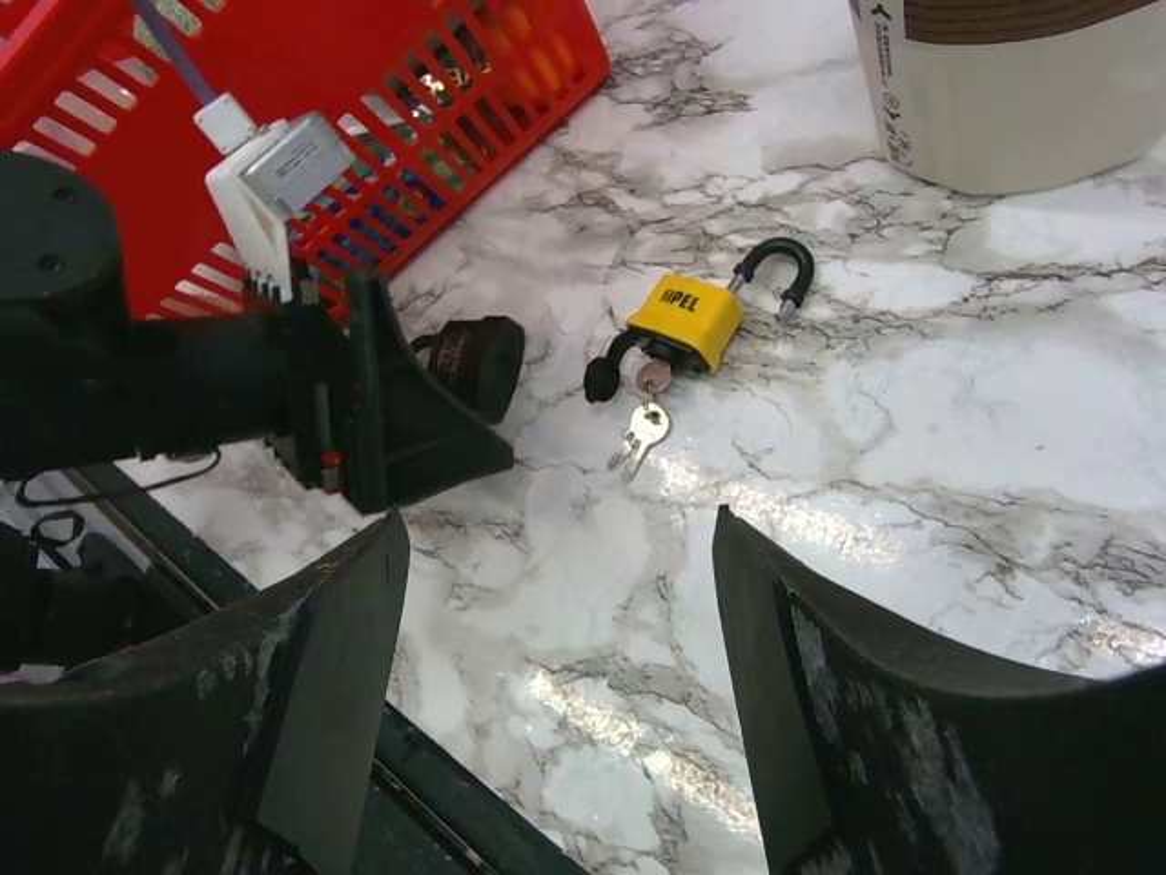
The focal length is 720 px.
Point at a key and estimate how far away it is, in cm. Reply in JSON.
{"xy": [649, 427], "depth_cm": 35.8}
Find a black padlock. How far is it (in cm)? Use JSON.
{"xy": [476, 356], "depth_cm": 39.1}
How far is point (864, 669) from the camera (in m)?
0.072
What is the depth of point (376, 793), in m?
0.369
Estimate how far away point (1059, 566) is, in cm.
25.7
